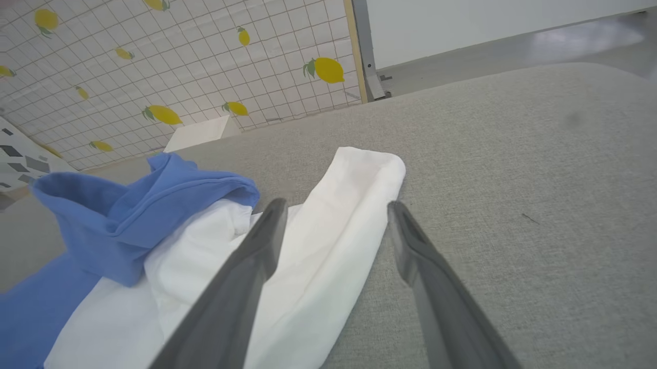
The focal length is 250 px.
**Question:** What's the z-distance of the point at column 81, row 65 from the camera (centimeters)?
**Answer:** 69.9 centimeters

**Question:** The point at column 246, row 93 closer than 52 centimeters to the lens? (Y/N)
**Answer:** N

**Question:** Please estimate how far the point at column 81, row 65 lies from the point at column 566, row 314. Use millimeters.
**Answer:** 1109 millimeters

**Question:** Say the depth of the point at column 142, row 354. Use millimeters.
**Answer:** 177 millimeters

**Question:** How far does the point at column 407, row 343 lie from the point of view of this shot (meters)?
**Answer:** 0.147 meters

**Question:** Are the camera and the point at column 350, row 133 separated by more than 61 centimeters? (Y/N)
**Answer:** N

